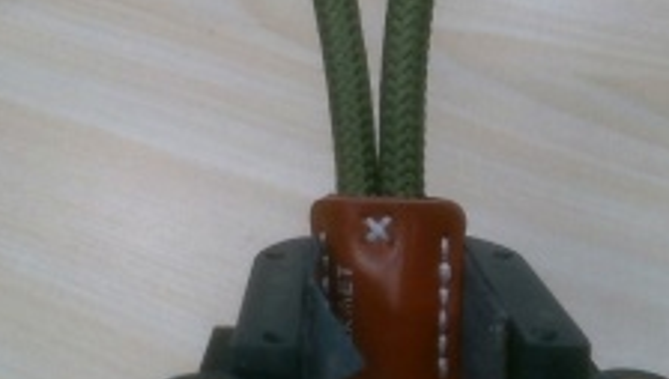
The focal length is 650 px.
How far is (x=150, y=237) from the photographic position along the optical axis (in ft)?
0.621

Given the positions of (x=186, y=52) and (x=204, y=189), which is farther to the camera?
(x=186, y=52)

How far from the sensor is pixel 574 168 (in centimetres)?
18.0

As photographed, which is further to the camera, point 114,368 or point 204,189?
point 204,189

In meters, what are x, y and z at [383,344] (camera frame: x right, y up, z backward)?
(0.007, -0.022, -0.089)

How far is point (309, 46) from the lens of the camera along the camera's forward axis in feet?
0.701

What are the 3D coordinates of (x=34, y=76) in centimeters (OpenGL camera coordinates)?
(-10.3, 3.9, -22.5)

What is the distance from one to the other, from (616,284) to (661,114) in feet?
0.174

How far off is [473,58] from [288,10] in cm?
6.4

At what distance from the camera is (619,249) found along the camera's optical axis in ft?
0.552

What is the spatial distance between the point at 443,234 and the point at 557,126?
110mm

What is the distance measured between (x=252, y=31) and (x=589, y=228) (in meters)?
0.123

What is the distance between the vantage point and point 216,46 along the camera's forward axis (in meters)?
0.219

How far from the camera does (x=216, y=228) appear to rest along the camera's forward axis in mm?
188

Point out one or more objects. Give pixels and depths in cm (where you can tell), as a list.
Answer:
- cord (407, 46)
- tag (386, 308): 8.9 cm

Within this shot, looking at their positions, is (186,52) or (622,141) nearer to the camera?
(622,141)

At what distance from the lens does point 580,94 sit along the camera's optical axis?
19.1 centimetres

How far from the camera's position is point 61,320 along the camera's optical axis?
180 mm
